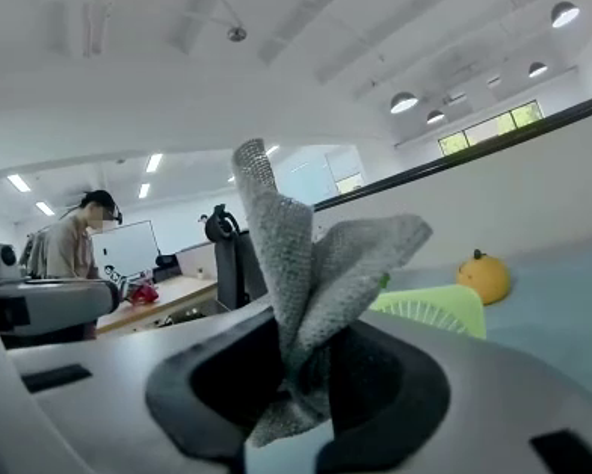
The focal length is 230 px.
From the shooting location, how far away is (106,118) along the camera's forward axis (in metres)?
1.72

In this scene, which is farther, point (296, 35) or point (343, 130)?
point (343, 130)

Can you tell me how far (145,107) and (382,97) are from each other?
520.5cm

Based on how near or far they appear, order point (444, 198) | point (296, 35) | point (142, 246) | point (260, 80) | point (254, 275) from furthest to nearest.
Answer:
point (142, 246) → point (260, 80) → point (296, 35) → point (254, 275) → point (444, 198)

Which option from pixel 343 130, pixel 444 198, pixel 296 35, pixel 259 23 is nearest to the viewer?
pixel 444 198

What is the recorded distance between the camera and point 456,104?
13.542 ft

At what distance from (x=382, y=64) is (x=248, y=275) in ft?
15.56

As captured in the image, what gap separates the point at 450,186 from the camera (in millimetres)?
446

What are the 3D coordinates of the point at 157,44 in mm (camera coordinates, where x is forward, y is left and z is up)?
(1949, 1803, 2300)

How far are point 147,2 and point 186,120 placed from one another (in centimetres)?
140.4

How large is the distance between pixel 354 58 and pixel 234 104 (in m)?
2.44

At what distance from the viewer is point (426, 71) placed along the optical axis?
12.849ft

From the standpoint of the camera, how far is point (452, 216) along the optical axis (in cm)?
46.5

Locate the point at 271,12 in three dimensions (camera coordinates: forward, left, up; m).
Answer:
(2.055, 0.366, 2.875)

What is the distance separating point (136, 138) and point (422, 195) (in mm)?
2617

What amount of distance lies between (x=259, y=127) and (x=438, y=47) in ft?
12.97

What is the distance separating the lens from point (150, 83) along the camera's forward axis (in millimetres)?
1973

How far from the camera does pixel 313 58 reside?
3.14 m

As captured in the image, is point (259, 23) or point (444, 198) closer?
point (444, 198)

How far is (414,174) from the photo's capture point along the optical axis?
0.50 metres

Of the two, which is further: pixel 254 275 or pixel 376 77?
pixel 376 77

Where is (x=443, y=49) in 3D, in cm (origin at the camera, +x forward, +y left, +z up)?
(294.2, -291.8, 351.5)

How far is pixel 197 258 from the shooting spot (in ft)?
5.62
